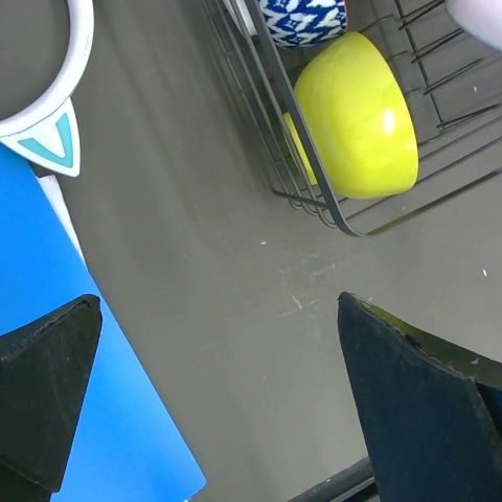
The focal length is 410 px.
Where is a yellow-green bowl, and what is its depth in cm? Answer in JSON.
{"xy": [349, 96], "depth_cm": 22.7}
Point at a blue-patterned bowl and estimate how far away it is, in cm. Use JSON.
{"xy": [298, 23], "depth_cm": 24.6}
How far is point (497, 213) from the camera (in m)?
0.421
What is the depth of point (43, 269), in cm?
28.9
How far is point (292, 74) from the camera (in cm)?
34.0
